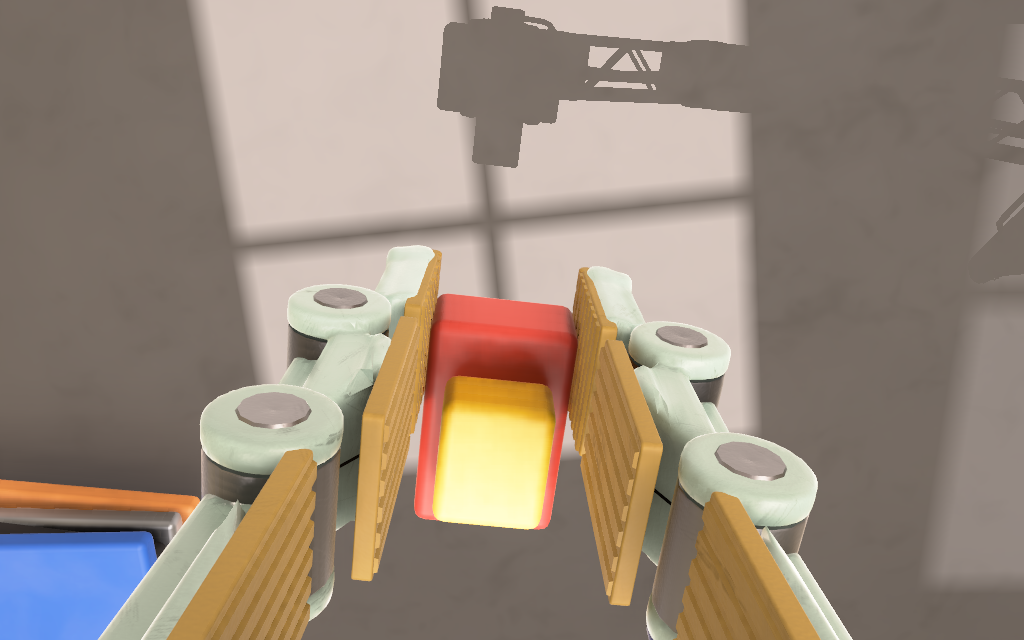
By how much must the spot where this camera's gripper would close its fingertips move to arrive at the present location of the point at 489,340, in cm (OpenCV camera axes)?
(-0.3, -0.3, 0.1)

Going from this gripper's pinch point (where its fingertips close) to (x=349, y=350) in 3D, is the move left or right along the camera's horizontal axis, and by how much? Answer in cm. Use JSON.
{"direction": "left", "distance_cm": 2.8}

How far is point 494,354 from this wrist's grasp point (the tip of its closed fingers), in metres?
0.003

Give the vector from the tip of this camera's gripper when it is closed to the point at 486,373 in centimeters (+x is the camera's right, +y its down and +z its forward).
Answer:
(-0.4, 0.5, 0.4)

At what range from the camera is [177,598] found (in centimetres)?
9.2

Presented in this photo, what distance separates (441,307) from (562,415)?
0.132 ft

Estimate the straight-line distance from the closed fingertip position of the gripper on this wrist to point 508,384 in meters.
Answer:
0.008

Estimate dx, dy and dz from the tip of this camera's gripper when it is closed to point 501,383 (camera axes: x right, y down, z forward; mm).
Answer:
(0, 7, 1)

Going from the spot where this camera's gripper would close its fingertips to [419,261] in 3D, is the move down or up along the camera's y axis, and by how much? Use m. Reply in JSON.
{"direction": "up", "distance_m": 0.022}

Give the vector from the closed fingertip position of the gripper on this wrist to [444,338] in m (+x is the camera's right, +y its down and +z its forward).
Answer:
(-0.014, -0.003, 0.001)

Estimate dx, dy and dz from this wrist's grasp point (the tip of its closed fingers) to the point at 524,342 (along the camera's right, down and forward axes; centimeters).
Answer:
(0.5, -0.2, 0.2)

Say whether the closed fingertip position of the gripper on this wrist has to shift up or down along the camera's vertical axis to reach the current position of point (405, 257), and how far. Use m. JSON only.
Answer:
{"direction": "up", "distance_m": 0.023}

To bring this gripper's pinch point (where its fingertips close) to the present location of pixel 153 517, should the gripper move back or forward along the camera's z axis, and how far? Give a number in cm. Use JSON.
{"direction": "forward", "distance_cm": 28.6}

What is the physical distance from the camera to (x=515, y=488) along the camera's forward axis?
7.89 inches

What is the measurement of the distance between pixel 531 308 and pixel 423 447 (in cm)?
4.4

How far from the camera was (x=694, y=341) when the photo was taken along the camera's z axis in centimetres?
17.8

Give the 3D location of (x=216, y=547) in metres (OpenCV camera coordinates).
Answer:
(-0.035, 0.027, 0.101)

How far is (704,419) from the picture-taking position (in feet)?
0.500

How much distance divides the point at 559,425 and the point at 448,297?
1.69 inches

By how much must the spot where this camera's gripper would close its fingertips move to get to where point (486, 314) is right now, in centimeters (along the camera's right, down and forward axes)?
(-0.4, -0.9, 0.8)
